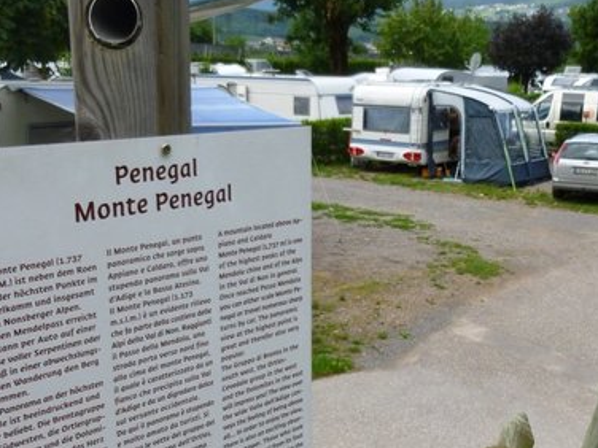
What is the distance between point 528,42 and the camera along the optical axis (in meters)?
49.1

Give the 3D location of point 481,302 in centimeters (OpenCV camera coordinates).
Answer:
(231, 100, 990)

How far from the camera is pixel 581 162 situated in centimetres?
1751

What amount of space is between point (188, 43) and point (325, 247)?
11581 mm

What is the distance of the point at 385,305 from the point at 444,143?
13.0 meters

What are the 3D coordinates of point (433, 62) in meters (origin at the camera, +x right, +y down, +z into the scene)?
(8.44, -10.12, 49.53)

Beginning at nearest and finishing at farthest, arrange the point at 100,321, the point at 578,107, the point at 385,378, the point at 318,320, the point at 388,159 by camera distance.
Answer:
the point at 100,321 < the point at 385,378 < the point at 318,320 < the point at 388,159 < the point at 578,107

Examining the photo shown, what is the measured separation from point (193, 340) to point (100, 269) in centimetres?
24

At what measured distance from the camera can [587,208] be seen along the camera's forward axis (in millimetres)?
17142

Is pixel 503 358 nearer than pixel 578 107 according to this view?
Yes

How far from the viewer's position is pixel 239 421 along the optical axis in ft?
5.59

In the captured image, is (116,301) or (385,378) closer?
(116,301)

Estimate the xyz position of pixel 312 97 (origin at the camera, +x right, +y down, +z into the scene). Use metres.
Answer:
(0.47, -4.12, 26.23)

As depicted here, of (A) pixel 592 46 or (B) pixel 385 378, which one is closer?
(B) pixel 385 378

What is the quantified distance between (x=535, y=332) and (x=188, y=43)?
7.74 m

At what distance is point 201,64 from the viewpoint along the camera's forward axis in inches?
1572

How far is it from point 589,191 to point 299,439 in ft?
56.4

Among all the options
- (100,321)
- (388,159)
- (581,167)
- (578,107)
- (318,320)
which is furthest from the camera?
(578,107)

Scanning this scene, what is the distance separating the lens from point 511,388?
6.95 m

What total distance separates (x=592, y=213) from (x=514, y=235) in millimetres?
3426

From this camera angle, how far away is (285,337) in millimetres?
1758

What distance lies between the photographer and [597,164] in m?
17.4

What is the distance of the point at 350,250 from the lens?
12.9 m
